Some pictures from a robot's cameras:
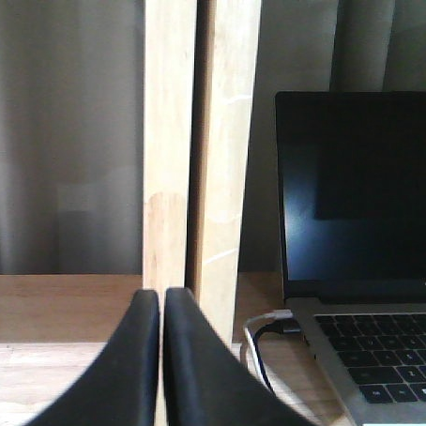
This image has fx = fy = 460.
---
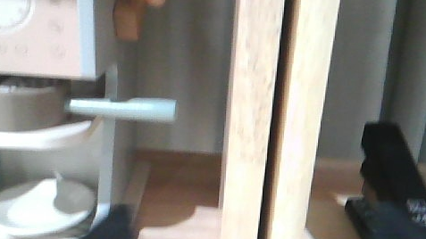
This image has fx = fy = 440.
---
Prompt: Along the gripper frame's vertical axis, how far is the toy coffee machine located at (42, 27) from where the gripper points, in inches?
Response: Should be 1.1 in up.

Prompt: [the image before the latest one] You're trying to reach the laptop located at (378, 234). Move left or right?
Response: I'd say right.

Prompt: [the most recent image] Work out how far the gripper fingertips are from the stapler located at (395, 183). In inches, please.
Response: My estimate: 10.0 in.

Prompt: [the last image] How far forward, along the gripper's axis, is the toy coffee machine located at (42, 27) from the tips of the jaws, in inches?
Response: 6.6 in.

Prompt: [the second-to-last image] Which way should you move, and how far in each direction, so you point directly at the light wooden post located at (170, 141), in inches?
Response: Adjust 0.3 in right and 0.9 in up.

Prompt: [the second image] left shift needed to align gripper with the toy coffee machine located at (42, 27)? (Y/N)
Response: Y

